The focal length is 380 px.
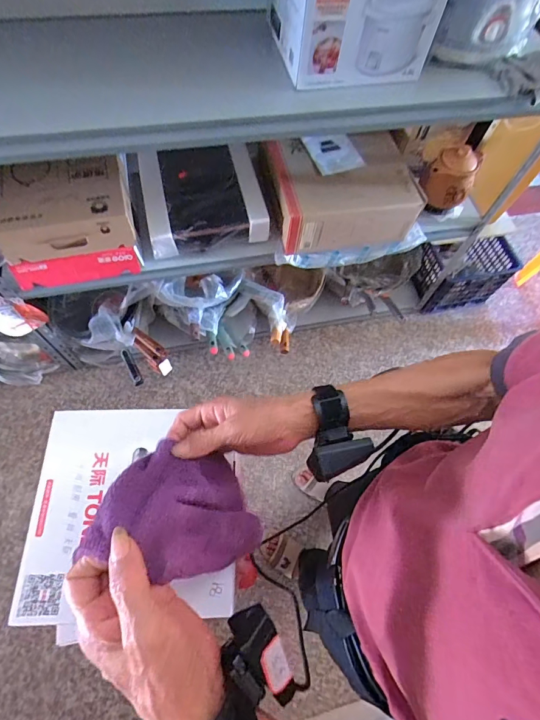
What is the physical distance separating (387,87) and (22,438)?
1564 millimetres

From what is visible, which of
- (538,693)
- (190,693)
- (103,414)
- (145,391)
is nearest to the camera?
(538,693)

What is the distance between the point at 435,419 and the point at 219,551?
0.273 meters

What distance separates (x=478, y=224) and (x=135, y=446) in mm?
1277

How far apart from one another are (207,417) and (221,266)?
82.7cm

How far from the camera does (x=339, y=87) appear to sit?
2.656 ft

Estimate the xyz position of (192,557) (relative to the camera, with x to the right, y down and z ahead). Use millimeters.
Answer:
(-73, 185, 359)

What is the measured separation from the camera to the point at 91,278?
1049 mm

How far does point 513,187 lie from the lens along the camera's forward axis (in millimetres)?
1190

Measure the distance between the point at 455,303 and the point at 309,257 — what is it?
0.911 m

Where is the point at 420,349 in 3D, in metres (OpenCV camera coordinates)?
(0.654, -0.046, 1.661)

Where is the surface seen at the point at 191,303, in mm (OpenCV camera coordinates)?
(-279, -203, 1365)

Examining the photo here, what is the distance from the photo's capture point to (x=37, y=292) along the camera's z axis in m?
1.053

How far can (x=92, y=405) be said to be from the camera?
56.68 inches

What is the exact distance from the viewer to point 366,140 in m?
1.085

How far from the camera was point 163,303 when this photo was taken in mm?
1372

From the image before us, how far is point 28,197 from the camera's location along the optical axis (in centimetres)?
91.1

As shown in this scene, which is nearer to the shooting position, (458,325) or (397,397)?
(397,397)

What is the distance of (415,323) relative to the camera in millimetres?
1736

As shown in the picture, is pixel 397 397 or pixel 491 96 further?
pixel 491 96

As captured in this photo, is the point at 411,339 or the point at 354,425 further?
the point at 411,339

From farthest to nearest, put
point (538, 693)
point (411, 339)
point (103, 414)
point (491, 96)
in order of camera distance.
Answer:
point (411, 339) > point (491, 96) > point (103, 414) > point (538, 693)

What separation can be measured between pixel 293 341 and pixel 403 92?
95.3cm
